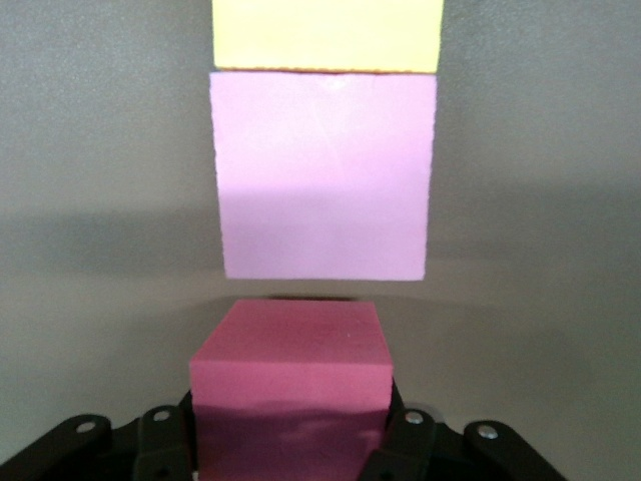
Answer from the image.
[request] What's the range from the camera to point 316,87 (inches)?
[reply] 4.2 in
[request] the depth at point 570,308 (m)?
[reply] 0.182 m
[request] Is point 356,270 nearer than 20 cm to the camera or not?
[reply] Yep
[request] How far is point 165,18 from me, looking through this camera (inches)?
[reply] 5.9 in
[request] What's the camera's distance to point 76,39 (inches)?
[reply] 6.0 in
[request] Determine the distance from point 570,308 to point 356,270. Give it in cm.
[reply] 12.6 cm
